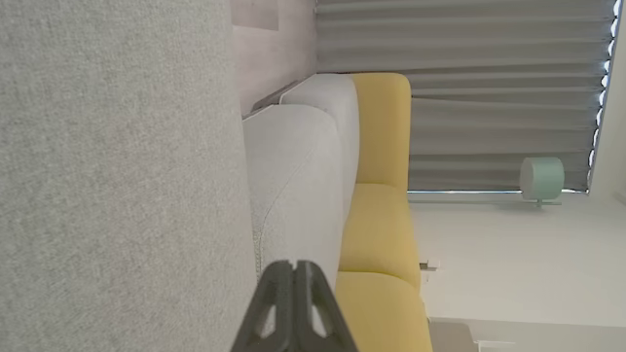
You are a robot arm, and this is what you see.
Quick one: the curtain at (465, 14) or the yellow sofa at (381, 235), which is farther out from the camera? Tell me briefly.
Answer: My answer is the curtain.
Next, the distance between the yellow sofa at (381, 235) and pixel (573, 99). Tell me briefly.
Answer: They're about 2.30 m apart.
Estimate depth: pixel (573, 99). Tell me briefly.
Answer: Depth: 3.58 m.
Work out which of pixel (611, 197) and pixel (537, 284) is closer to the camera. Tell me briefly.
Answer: Looks like pixel (537, 284).
